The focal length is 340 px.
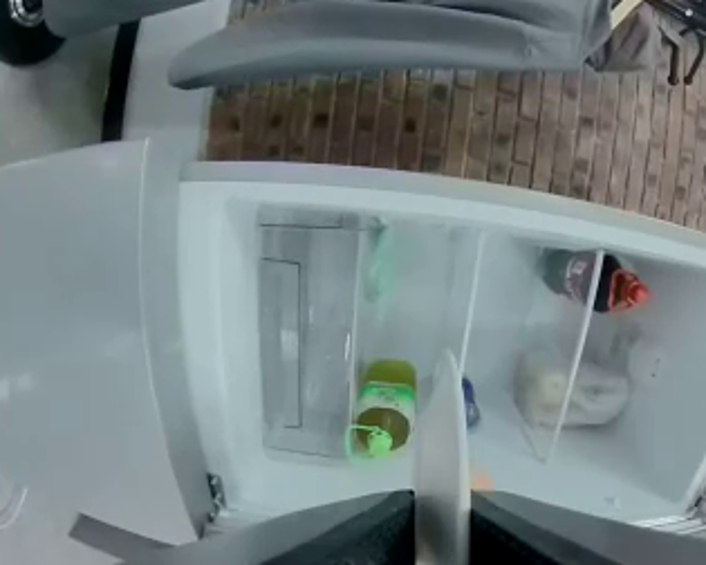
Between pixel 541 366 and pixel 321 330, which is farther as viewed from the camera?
pixel 541 366

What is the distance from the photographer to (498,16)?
366 mm

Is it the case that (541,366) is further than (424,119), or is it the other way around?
(424,119)

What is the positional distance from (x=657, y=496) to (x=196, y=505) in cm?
74.3

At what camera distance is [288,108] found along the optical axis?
888 millimetres

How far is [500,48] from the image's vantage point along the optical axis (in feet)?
1.270

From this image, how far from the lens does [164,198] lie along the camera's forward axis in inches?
13.48

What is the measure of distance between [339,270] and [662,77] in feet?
3.754

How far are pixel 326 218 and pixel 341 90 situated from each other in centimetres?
58.2

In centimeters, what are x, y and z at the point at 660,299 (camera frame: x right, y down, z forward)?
(58.5, 1.6, 48.2)

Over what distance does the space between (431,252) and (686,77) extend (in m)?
0.762

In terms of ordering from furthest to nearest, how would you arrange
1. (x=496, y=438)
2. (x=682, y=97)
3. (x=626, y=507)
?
(x=682, y=97), (x=496, y=438), (x=626, y=507)

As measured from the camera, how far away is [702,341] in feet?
1.194

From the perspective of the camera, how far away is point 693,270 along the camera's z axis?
15.87 inches

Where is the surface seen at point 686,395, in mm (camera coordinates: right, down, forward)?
(563, 184, 376)

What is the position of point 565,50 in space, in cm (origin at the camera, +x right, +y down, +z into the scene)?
(27.8, -34.5, 37.5)

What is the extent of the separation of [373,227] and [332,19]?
0.348 meters

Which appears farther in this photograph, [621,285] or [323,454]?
[323,454]

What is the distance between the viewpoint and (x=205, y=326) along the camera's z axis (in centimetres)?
38.9

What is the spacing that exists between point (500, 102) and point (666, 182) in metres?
0.571

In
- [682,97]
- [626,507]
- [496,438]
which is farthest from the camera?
[682,97]

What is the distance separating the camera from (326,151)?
89.1 cm

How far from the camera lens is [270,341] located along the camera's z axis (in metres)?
0.503
